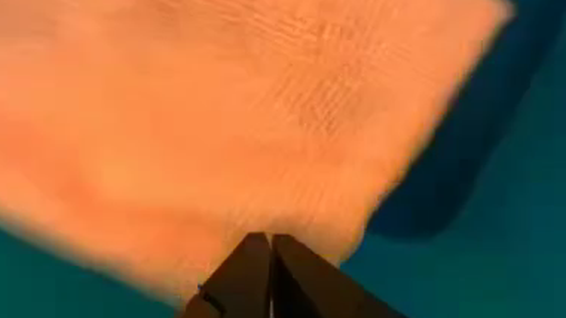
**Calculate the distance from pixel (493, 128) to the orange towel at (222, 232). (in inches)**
Approximately 3.1 inches.

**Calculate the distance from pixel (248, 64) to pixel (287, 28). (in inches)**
Approximately 0.4 inches.

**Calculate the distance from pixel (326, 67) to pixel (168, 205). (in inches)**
Approximately 1.9 inches.

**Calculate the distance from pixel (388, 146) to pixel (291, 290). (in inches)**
Approximately 1.8 inches.

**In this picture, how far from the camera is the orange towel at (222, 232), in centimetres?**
Close to 11.6 centimetres.

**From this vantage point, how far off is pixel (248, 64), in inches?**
Estimated at 4.2 inches.

